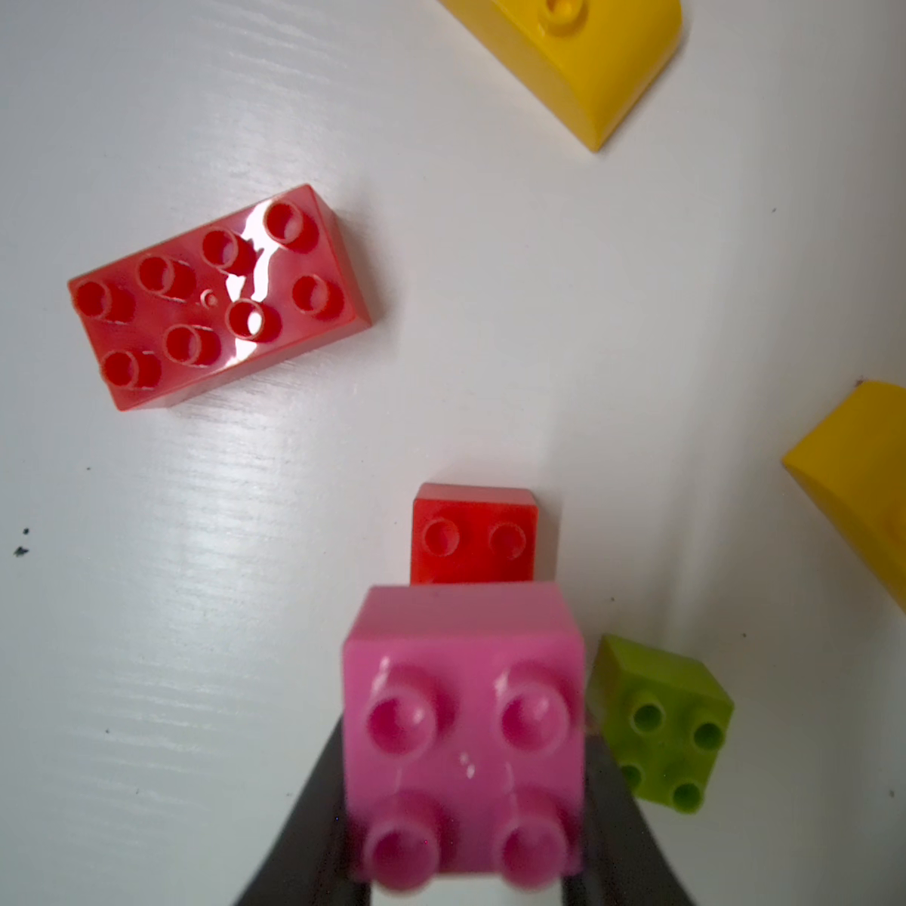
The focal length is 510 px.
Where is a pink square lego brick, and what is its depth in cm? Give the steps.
Location: (460, 658)
Endpoints: (343, 737), (583, 735)
Apparent size = √((583 - 343)² + (737 - 735)²) = 240 px
Actual size ≈ 3.1 cm
Distance = focal length · actual size / apparent size = 510 · 3.1 / 240 = 6.6 cm
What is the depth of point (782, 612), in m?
0.149
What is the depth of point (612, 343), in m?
0.139
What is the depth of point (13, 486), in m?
0.143
